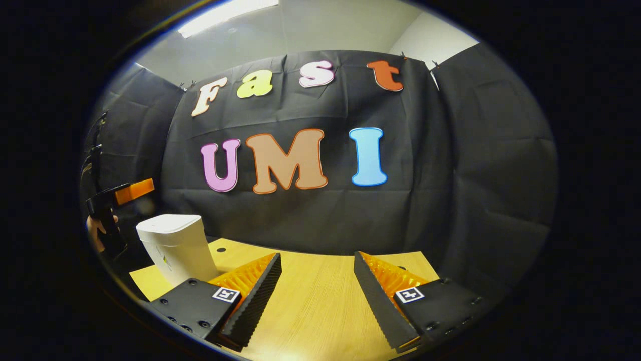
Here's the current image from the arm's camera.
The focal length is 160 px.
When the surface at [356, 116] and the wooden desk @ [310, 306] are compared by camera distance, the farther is the surface at [356, 116].
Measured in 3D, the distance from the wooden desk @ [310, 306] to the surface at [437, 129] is 0.992 m.
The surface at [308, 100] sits 0.683 m from the camera.
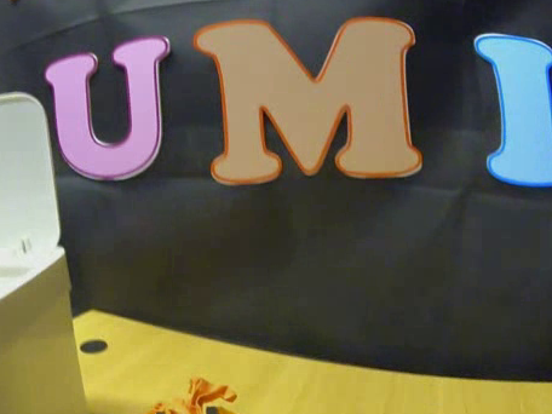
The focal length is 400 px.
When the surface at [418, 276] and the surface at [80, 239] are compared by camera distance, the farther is the surface at [80, 239].
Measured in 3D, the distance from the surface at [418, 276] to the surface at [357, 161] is 0.240 m.
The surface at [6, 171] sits 0.377 m from the camera.
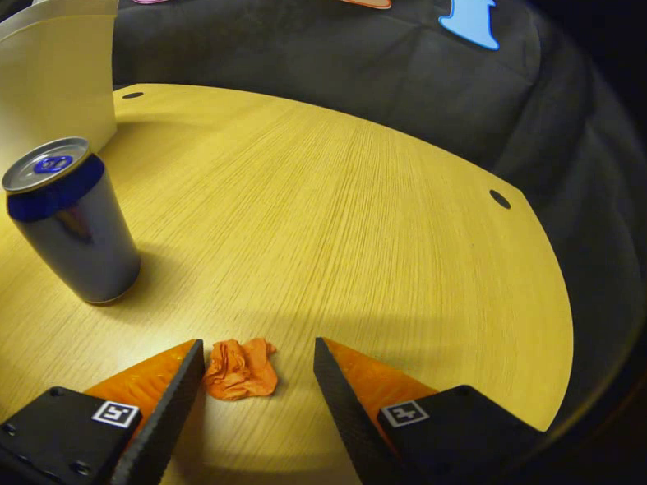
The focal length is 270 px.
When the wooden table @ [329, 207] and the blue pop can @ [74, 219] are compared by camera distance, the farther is the wooden table.
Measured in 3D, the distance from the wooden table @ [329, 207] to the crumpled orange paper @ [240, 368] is 0.201 m.
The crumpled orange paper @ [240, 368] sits 0.132 m from the camera.
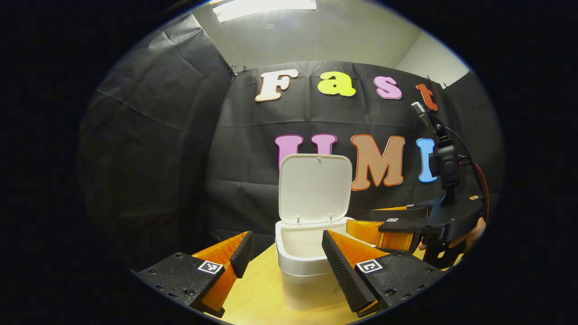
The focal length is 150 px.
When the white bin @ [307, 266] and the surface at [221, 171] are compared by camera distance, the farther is the surface at [221, 171].
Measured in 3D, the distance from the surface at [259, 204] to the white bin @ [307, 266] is 0.600 m.
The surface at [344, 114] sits 0.673 m from the camera.
